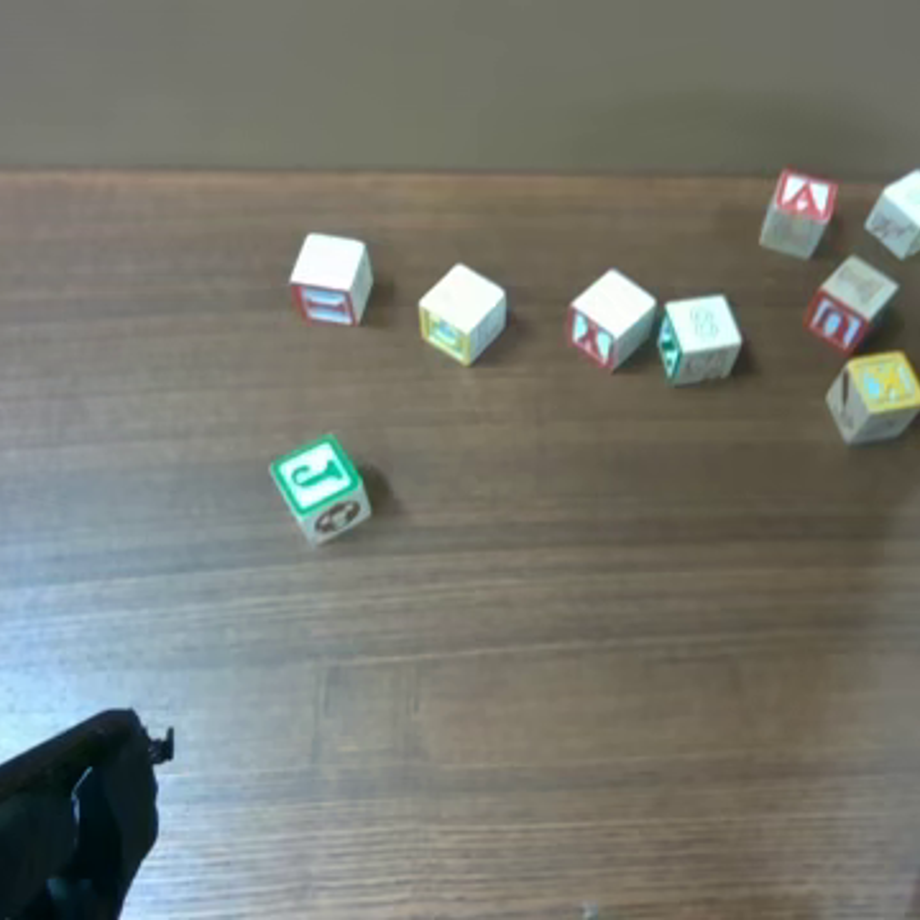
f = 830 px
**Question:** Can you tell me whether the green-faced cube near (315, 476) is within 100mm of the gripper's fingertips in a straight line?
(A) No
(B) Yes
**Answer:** A

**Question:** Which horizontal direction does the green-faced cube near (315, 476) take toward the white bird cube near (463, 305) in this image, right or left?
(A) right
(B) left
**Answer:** A

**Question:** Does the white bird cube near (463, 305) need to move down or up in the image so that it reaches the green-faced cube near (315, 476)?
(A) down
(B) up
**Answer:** A

